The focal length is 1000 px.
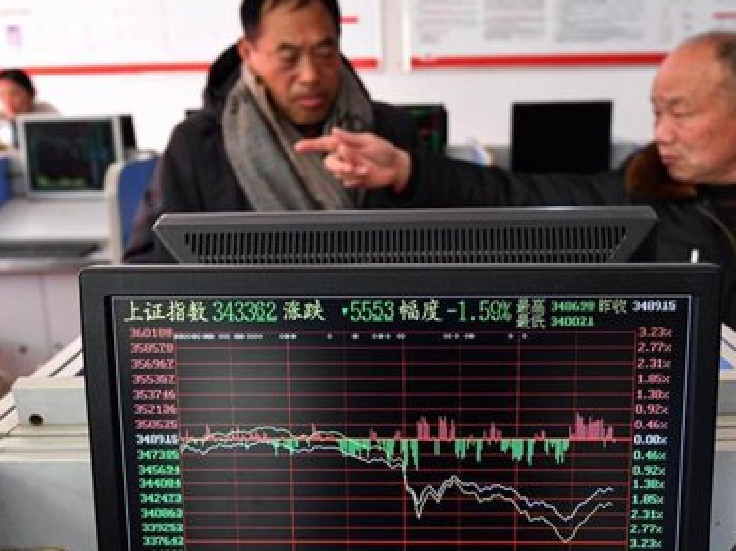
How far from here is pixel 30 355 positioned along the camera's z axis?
11.1ft

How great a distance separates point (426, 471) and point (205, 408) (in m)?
0.16

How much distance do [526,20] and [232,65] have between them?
9.03 ft

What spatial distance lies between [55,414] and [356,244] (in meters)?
0.31

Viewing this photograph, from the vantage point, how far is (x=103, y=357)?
0.68 m

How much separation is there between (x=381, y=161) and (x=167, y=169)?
0.63m

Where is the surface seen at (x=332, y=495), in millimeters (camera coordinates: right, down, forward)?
(-25, 154, 692)

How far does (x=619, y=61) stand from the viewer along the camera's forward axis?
469 cm

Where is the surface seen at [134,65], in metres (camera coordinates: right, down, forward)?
(-1.10, -0.98, 4.84)

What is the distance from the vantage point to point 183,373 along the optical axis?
0.68 m

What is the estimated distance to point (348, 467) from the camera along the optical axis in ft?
2.26

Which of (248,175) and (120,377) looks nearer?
(120,377)

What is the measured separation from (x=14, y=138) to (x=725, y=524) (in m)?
3.76

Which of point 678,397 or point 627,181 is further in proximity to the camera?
point 627,181

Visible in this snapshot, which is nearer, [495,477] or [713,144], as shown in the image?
[495,477]

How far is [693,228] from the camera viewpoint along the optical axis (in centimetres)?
184

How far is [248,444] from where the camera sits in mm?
689

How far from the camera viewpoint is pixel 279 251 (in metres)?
0.88

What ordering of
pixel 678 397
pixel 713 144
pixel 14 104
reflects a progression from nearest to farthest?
pixel 678 397
pixel 713 144
pixel 14 104

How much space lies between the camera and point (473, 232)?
87 centimetres

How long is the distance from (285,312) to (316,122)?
1480 millimetres

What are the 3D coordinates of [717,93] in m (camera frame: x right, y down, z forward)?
(0.64, -0.33, 1.81)

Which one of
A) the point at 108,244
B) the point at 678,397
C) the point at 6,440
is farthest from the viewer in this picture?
the point at 108,244
